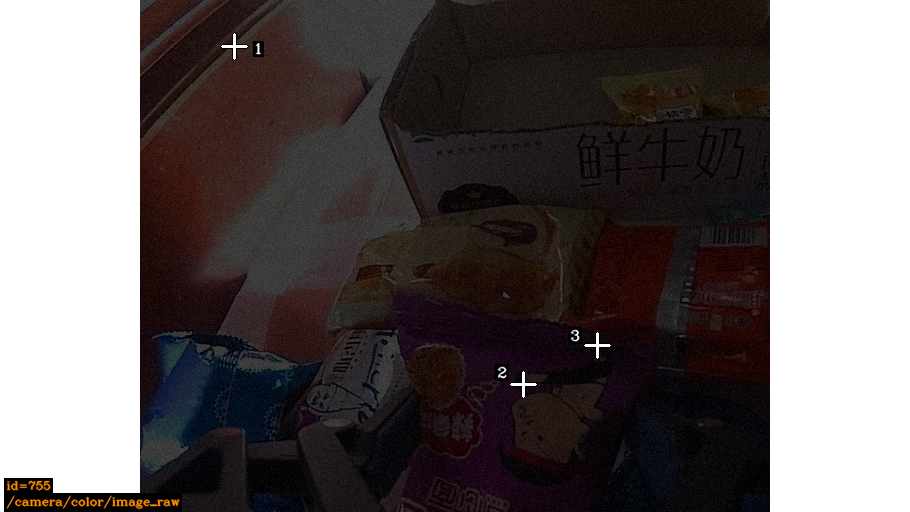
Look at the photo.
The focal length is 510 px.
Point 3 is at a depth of 5.1 inches.
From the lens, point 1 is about 11.1 inches away.
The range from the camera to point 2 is 5.1 inches.
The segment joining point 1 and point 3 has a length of 11.1 inches.
